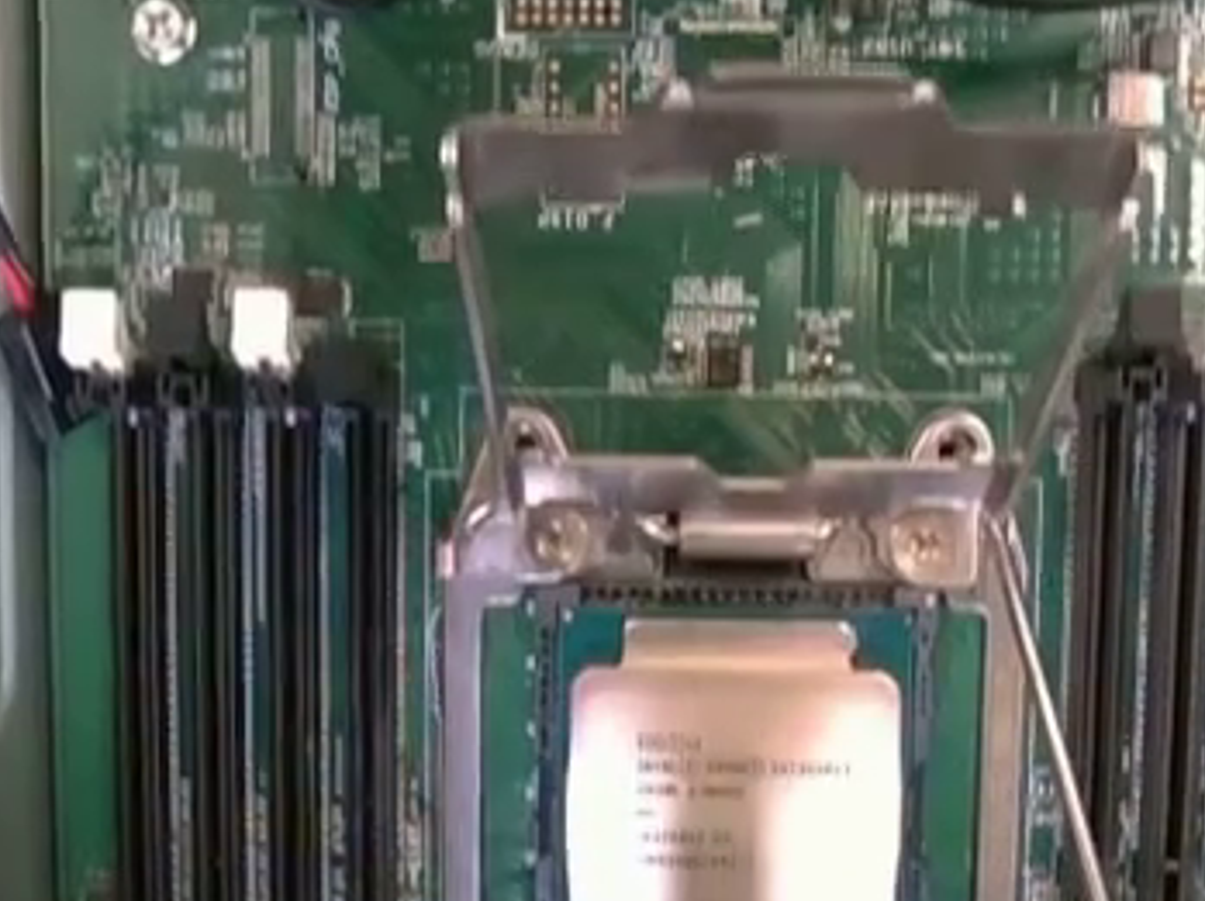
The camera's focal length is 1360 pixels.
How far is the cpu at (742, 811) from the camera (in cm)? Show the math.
Physical size ≈ 4.3 cm
Edges: (564, 811), (902, 811)
Apparent size = 902 - 564 = 338 px
Depth = focal length · physical size / apparent size = 1360 · 4.3 / 338 = 17.3 cm
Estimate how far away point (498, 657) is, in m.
0.180
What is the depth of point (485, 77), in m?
0.174
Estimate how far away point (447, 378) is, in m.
0.178
